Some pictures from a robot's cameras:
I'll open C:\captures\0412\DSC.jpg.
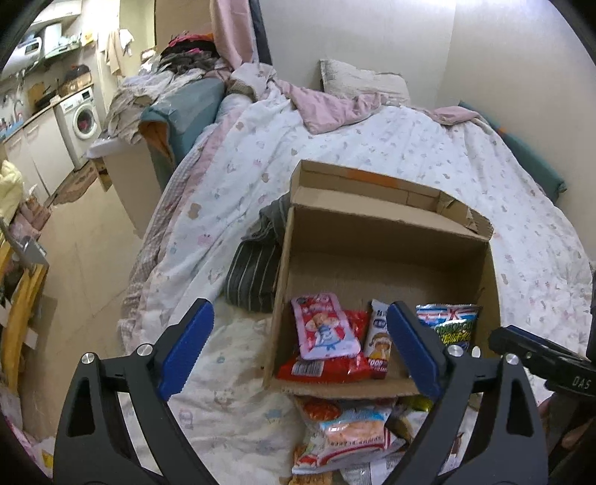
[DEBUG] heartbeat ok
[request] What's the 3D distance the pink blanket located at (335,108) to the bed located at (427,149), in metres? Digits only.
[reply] 0.370
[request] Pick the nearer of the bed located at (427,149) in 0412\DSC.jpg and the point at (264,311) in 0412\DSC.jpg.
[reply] point at (264,311) in 0412\DSC.jpg
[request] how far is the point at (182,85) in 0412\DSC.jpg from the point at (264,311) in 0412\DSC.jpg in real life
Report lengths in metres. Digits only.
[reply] 0.633
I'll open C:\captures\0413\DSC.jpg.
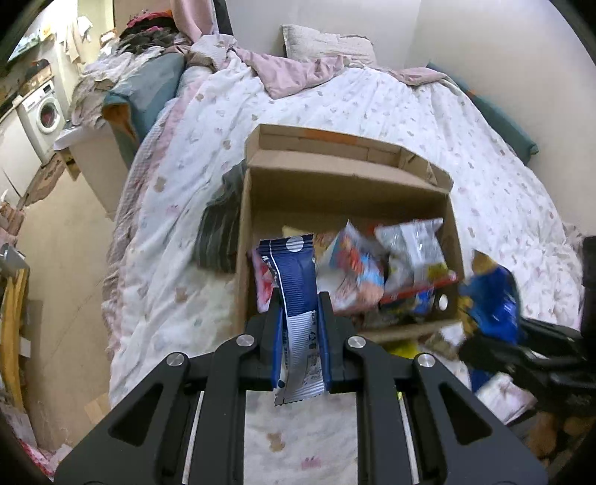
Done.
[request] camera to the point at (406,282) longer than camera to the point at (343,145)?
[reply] no
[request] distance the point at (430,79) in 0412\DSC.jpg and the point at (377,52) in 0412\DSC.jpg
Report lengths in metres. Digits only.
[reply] 0.489
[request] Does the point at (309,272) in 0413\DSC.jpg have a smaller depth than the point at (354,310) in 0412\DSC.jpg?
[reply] yes
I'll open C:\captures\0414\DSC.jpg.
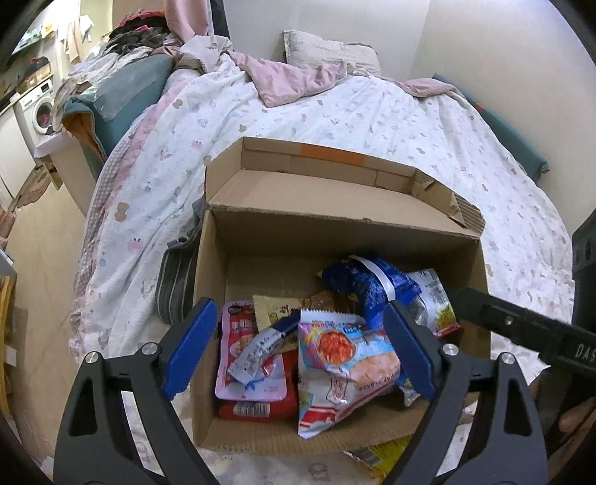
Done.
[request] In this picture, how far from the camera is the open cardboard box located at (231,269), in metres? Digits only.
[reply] 0.250
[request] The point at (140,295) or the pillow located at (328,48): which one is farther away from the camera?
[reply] pillow located at (328,48)
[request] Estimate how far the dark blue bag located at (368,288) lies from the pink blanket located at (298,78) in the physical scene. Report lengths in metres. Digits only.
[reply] 0.733
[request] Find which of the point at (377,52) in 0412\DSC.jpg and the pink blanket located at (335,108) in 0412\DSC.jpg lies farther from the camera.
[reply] point at (377,52) in 0412\DSC.jpg
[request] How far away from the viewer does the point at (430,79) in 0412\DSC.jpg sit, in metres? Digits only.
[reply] 1.238
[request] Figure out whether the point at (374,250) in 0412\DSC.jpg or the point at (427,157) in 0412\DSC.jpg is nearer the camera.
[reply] point at (374,250) in 0412\DSC.jpg
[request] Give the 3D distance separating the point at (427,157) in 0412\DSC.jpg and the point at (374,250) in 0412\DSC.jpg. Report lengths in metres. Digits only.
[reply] 0.526
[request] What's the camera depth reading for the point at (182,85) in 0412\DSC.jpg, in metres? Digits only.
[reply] 0.483
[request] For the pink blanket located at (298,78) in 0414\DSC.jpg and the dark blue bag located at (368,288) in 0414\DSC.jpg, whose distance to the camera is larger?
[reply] pink blanket
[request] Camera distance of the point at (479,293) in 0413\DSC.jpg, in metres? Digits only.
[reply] 0.100
